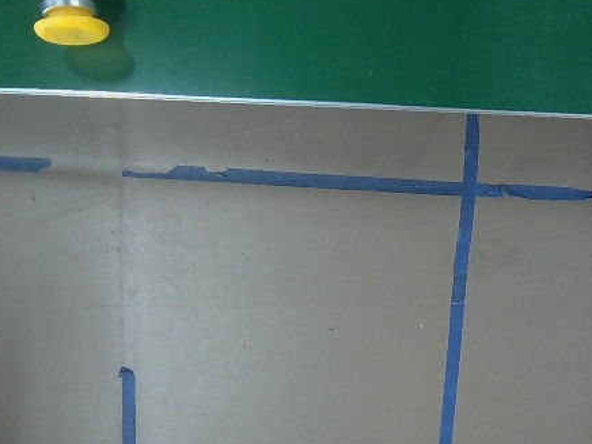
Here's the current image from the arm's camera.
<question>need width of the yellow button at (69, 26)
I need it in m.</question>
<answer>0.022m</answer>
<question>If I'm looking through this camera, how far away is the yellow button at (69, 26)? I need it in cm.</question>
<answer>Close to 34.4cm.</answer>
